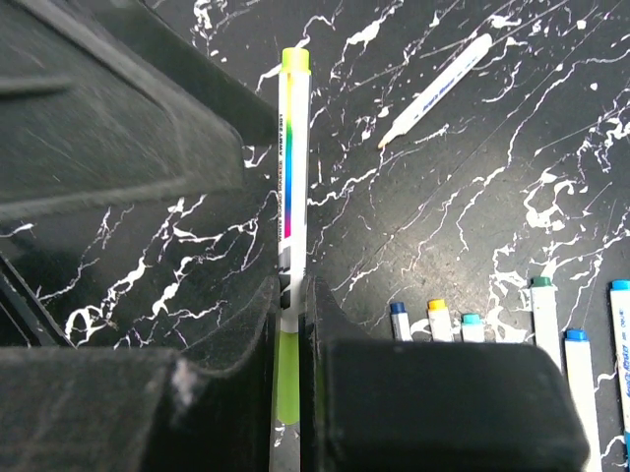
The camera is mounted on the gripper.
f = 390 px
(1) camera to point (396, 190) distance pls
Solution: 28.3 centimeters
(2) camera to point (436, 264) distance pls
Solution: 27.1 centimeters
(3) camera to point (317, 205) distance pls
Solution: 29.2 centimeters
